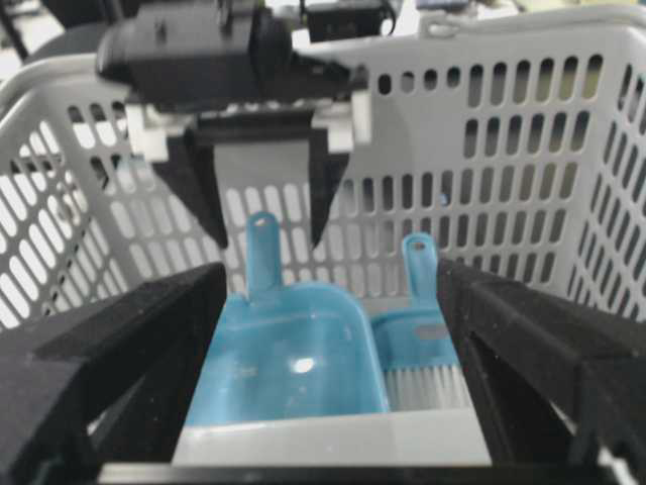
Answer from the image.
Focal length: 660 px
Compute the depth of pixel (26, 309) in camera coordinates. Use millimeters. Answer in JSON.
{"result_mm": 415}
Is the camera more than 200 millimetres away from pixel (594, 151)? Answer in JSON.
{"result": true}
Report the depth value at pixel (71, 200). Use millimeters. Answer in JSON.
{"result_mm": 466}
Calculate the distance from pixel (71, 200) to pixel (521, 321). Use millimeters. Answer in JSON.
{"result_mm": 420}
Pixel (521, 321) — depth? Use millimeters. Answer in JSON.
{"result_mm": 104}
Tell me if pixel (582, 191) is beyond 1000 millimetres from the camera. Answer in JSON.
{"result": false}
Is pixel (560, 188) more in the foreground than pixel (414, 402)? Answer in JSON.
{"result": false}
